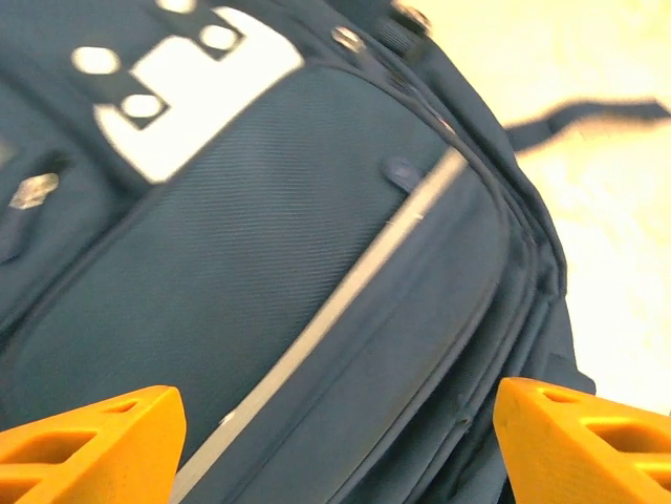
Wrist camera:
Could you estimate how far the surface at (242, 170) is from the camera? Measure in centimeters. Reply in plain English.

From the viewpoint of this photo, the surface at (242, 170) is 20.4 cm away.

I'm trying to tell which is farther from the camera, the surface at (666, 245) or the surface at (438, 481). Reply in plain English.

Of the pair the surface at (666, 245) and the surface at (438, 481), the one farther out is the surface at (666, 245).

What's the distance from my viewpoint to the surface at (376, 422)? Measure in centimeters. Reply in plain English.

The distance from the camera to the surface at (376, 422) is 17.4 cm.

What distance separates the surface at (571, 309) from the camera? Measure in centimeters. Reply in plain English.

The estimated depth of the surface at (571, 309) from the camera is 25.0 cm.

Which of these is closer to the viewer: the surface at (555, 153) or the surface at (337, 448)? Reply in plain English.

Looking at the surface at (555, 153) and the surface at (337, 448), the camera sits closer to the surface at (337, 448).

